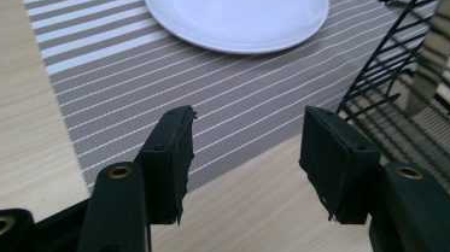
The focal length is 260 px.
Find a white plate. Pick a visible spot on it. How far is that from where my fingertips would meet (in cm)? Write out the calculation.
Where the fingertips would meet: pixel (249, 132), depth ≈ 11.4 cm
White plate: pixel (238, 11), depth ≈ 28.5 cm
Forward = object depth - fingertip depth = 28.5 - 11.4 = 17.1 cm
Right of the fingertips ≈ 0.3 cm
Down from the fingertips ≈ -12.0 cm
Distance = sqrt(forward^2 + right^2 + down^2) = sqrt(17.1^2 + 0.3^2 + (-12.0)^2) = 20.9 cm
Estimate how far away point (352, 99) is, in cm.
21.7
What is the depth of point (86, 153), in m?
0.191
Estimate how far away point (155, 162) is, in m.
0.074
